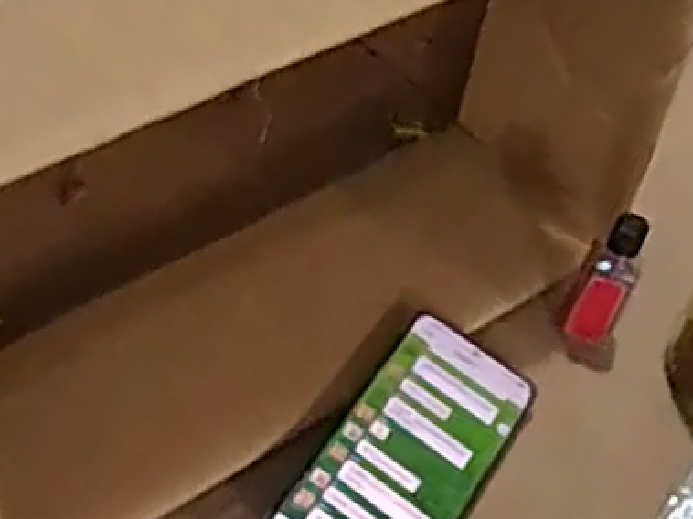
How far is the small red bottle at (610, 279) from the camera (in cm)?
62.2
